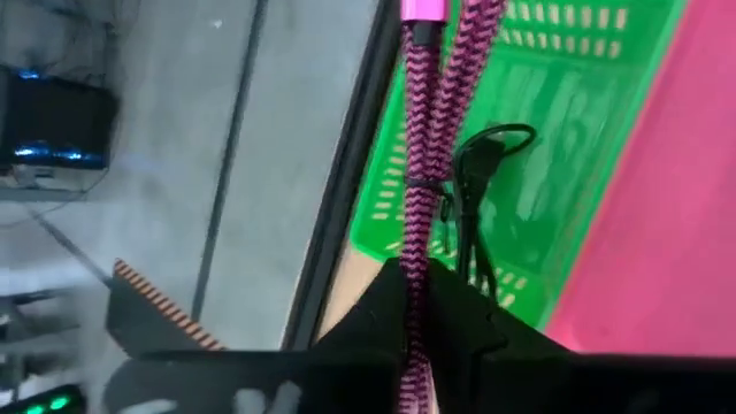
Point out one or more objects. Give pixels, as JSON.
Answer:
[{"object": "black cable", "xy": [489, 173]}]

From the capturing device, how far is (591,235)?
200 millimetres

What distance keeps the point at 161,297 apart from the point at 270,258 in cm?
90.3

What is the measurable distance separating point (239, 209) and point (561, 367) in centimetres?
174.2

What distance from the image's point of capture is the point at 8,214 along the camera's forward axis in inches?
111.42

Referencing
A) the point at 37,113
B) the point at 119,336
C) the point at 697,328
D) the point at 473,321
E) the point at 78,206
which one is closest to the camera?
the point at 473,321

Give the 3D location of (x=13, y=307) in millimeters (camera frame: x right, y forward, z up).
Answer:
(-2630, 2708, -707)

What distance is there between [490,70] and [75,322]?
3.365 m

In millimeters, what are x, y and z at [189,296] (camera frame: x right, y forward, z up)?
(-931, 1891, -433)

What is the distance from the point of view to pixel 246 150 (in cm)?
163.9

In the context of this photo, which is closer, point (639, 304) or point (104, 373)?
point (639, 304)

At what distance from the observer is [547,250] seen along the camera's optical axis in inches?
8.37

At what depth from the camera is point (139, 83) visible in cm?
211.5

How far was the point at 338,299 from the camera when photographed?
0.960ft

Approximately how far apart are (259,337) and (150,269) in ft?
3.017

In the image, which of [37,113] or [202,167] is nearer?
[202,167]

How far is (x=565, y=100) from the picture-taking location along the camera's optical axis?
0.205 m

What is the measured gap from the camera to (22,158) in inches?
83.91
